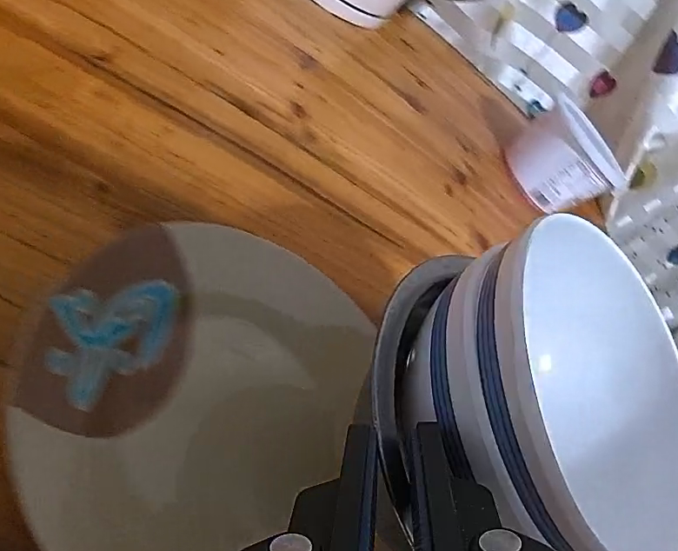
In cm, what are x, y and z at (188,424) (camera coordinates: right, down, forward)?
(-4.8, 4.6, 15.8)

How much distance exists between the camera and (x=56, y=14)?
230 mm

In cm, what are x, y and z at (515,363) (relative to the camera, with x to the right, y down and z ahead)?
(3.8, 1.9, 10.8)

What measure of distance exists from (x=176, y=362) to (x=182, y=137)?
130 millimetres

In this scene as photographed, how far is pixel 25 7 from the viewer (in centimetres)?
21.7

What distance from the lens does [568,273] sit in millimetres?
157

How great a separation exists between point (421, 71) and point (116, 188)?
375mm

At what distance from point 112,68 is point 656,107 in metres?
0.646

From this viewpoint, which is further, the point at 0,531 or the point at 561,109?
the point at 561,109

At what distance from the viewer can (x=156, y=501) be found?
0.443 ft

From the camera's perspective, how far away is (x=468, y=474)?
0.112 meters

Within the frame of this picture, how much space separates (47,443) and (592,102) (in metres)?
0.788

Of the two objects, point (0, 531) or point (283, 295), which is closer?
point (0, 531)

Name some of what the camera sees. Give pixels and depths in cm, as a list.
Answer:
- pink-and-white cup (556, 156): 47.6 cm
- grey plate (182, 401): 16.1 cm

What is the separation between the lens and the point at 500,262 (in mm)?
130

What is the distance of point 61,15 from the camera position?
23.2 cm

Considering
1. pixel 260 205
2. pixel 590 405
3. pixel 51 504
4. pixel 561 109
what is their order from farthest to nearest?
pixel 561 109 → pixel 260 205 → pixel 590 405 → pixel 51 504

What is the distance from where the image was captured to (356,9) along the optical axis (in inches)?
17.31
